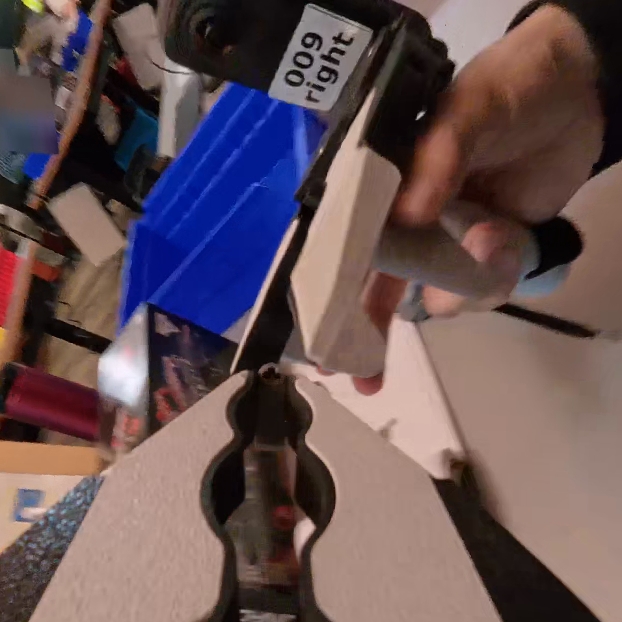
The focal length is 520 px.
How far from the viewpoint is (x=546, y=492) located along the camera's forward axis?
0.282m

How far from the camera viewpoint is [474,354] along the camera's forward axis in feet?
1.191

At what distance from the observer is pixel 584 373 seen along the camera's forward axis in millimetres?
302

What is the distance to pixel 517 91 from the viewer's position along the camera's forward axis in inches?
8.69

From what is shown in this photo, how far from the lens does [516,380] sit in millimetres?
331

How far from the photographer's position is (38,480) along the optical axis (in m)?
0.432

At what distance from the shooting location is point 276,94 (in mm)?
262

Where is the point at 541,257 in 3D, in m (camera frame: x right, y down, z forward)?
(0.095, -0.017, 0.240)

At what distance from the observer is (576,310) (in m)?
0.326

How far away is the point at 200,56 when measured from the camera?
0.244m

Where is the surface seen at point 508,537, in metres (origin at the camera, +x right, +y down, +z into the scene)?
(0.032, 0.037, 0.081)
